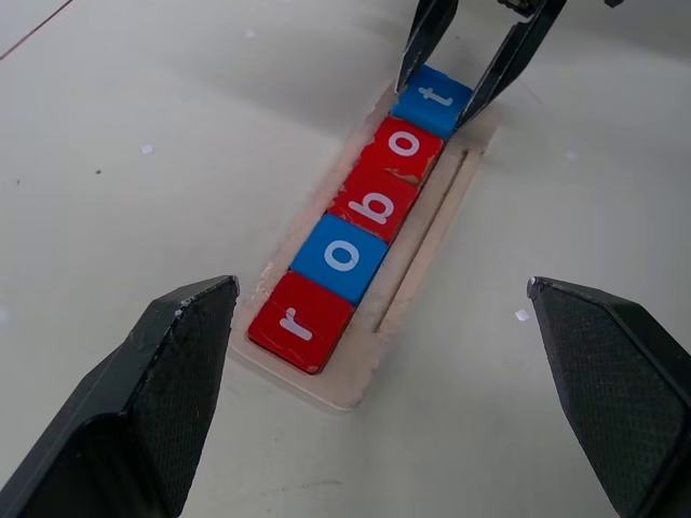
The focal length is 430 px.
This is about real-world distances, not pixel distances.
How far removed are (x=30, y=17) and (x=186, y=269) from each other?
0.177 meters

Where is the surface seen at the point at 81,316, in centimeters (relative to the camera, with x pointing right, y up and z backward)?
(-10.5, -2.2, -16.8)

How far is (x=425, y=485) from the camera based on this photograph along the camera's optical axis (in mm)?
153

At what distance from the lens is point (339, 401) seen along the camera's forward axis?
0.161 meters

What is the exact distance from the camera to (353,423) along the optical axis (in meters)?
0.160

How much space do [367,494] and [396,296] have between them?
0.075 meters

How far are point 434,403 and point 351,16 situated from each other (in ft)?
0.705

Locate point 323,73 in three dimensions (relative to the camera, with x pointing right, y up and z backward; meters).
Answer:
(-0.012, 0.100, -0.228)

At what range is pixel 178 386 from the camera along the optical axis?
0.069 metres

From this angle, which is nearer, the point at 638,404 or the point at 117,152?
the point at 638,404

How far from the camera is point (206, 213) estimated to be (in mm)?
191

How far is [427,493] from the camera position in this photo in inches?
5.99

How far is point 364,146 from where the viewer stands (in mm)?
207

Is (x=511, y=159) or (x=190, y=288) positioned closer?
(x=190, y=288)

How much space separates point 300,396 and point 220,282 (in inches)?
3.39

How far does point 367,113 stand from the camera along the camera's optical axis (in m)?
0.219

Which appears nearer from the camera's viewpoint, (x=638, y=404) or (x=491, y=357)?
(x=638, y=404)
